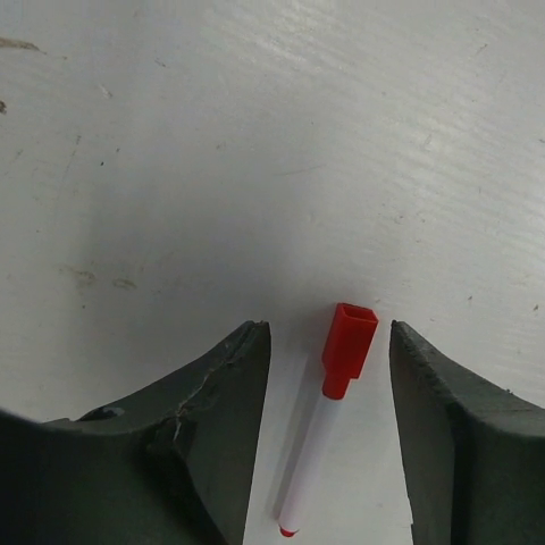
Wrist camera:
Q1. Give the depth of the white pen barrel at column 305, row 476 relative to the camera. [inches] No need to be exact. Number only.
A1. 7

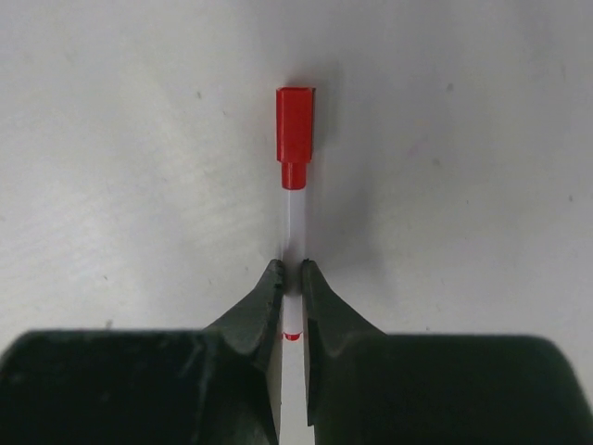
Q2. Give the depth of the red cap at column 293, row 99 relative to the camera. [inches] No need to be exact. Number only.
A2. 4

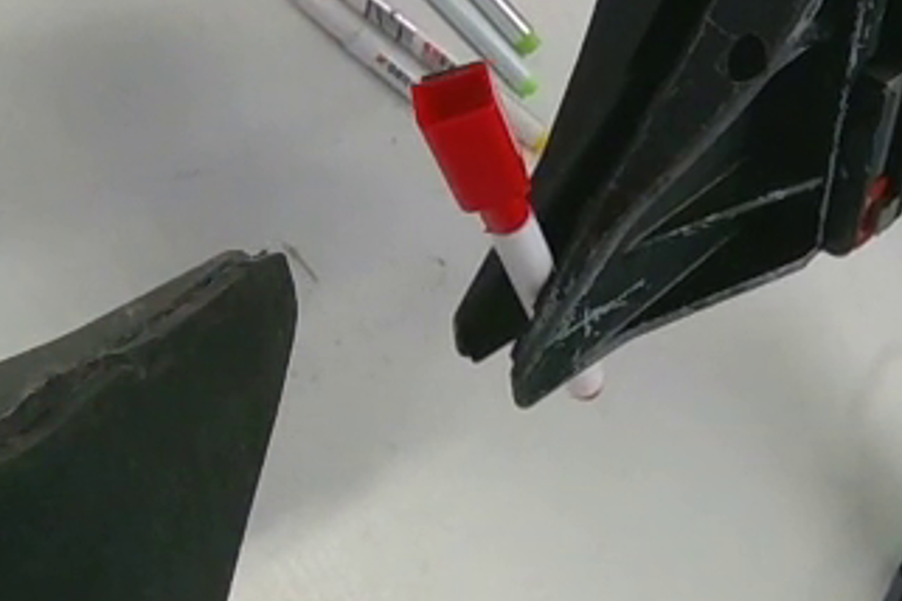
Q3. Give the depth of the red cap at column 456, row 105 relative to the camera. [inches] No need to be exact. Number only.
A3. 7

